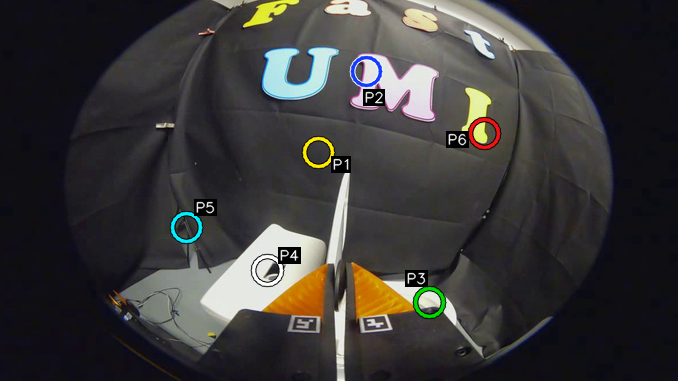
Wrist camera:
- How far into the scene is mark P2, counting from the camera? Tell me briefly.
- About 0.641m.
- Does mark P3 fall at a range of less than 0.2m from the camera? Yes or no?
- no
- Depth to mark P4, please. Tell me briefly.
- Looks like 0.397m.
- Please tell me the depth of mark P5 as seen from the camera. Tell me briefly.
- 0.862m, roughly.
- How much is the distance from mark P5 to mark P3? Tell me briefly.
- Estimated: 1.366m.
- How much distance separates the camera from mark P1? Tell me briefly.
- I'd say 0.797m.
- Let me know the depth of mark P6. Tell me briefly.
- 0.666m or so.
